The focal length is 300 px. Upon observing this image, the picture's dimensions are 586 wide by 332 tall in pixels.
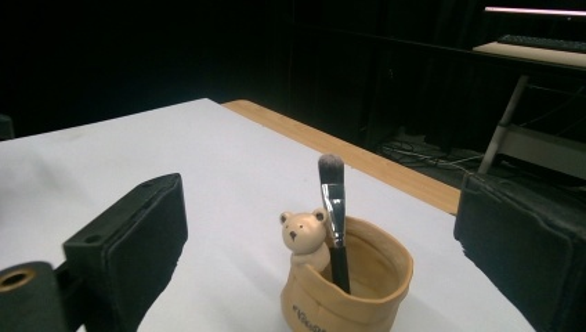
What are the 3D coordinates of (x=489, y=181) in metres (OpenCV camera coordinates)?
(0.054, 0.004, 0.082)

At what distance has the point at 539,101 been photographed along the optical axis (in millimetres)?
1391

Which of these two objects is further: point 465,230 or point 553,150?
point 553,150

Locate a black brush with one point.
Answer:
(333, 213)

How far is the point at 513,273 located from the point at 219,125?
52.8 centimetres

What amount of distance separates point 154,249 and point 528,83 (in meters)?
1.734

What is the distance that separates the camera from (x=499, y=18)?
5.015 ft

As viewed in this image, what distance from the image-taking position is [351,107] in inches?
62.59

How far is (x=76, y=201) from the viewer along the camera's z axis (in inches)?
13.68

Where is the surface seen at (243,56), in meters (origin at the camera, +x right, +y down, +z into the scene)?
(-0.194, -0.449, 1.212)

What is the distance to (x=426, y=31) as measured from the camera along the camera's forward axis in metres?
1.794

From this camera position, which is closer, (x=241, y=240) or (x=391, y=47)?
(x=241, y=240)

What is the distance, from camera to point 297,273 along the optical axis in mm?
194

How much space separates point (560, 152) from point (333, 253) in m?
1.627

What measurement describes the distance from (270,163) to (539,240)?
38.9cm

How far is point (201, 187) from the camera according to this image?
38.4 centimetres

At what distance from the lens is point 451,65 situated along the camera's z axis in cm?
179.7

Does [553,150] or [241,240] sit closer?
[241,240]
